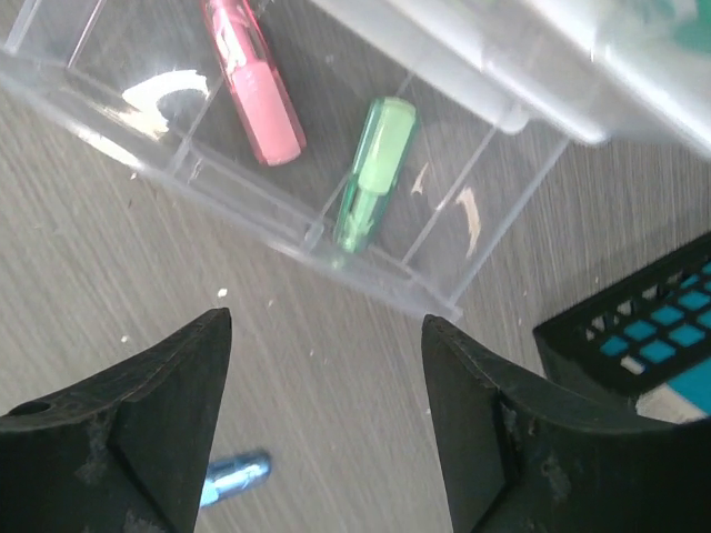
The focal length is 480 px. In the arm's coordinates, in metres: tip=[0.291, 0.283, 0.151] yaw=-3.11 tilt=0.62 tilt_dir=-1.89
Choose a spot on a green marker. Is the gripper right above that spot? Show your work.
Green marker: pixel (387, 130)
Going straight down, the gripper lands at: (269, 228)
Error right in the picture ≈ 0.060 m
Error up in the picture ≈ 0.055 m
Picture right, in the arm's axes = (cos(yaw), sin(yaw)) = (cos(-3.11), sin(-3.11)) = (-1.000, -0.032)
Picture up, in the arm's axes = (-sin(yaw), cos(yaw)) = (0.032, -1.000)
Move = error right · picture right + error up · picture up = 0.060 · (-1.000, -0.032) + 0.055 · (0.032, -1.000) = (-0.058, -0.057) m
New position = tip + move = (0.291, 0.283) + (-0.058, -0.057) = (0.233, 0.226) m
Length of the move = √((-0.058)² + (-0.057)²) = 0.081 m
Lined up (within 0.02 m)? 0.081 ≥ 0.02, so no
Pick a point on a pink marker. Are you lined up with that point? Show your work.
Pink marker: pixel (256, 86)
Going straight down, the gripper lands at: (269, 228)
Error right in the picture ≈ -0.008 m
Error up in the picture ≈ 0.075 m
Picture right, in the arm's axes = (cos(yaw), sin(yaw)) = (cos(-3.11), sin(-3.11)) = (-1.000, -0.032)
Picture up, in the arm's axes = (-sin(yaw), cos(yaw)) = (0.032, -1.000)
Move = error right · picture right + error up · picture up = -0.008 · (-1.000, -0.032) + 0.075 · (0.032, -1.000) = (0.010, -0.075) m
New position = tip + move = (0.291, 0.283) + (0.010, -0.075) = (0.301, 0.208) m
Length of the move = √(0.010² + (-0.075)²) = 0.076 m
Lined up (within 0.02 m)? 0.076 ≥ 0.02, so no
